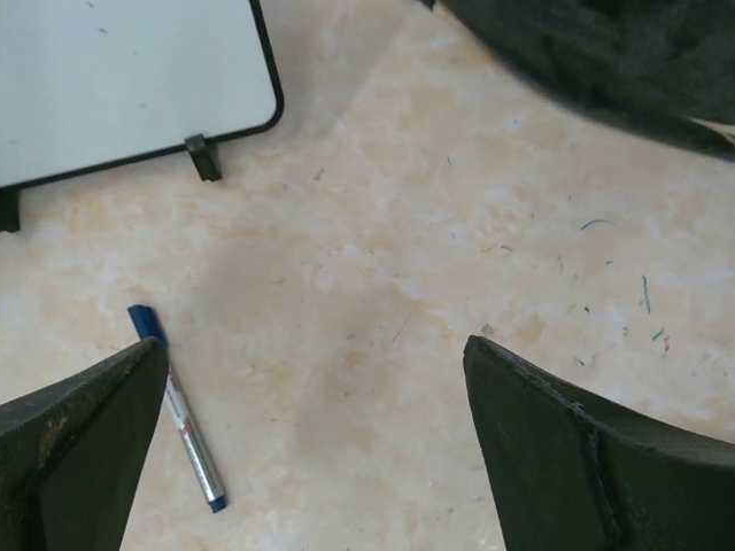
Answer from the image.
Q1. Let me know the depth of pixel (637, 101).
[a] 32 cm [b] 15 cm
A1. a

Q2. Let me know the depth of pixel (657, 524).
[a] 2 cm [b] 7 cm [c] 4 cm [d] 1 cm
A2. b

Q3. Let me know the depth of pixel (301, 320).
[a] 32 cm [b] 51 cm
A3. a

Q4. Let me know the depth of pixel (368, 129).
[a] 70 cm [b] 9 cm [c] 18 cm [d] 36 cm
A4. d

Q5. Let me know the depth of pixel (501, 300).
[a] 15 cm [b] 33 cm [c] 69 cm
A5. b

